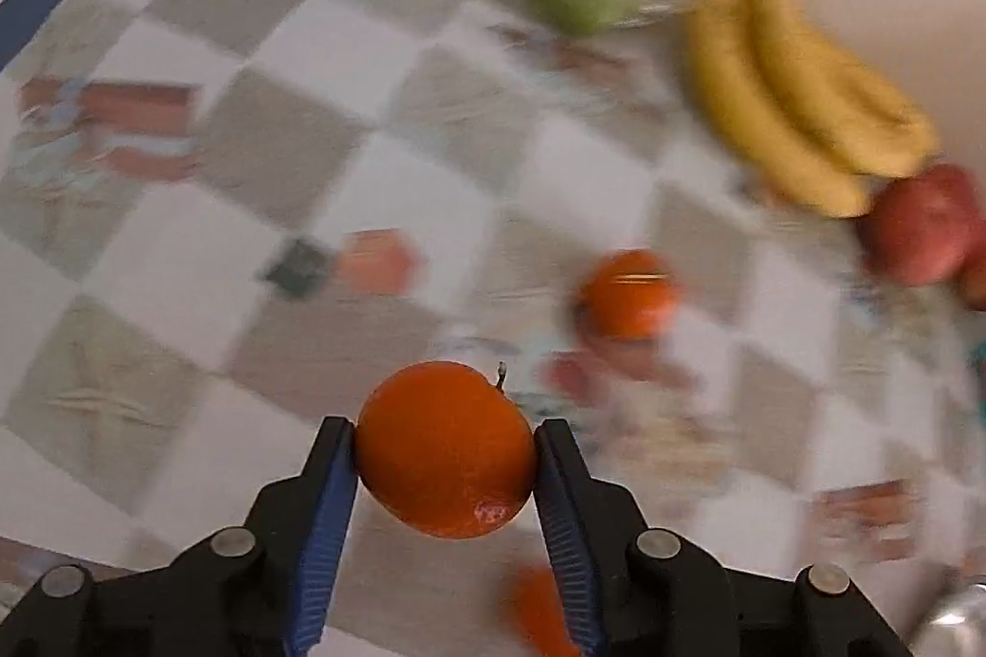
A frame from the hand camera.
To keep the tangerine at (446, 452) from colliding with the smaller orange at (629, 299), which sideways direction in the image should it not be moved, right or left? Answer: right
If the smaller orange at (629, 299) were shoved sideways into the tangerine at (446, 452), which side of the smaller orange at (629, 299) would take the hit, right or left, as the camera sees it? Answer: left
With a gradient filter shading the lower part of the frame, which of the smaller orange at (629, 299) or the tangerine at (446, 452) receives heavier shading? Answer: the tangerine
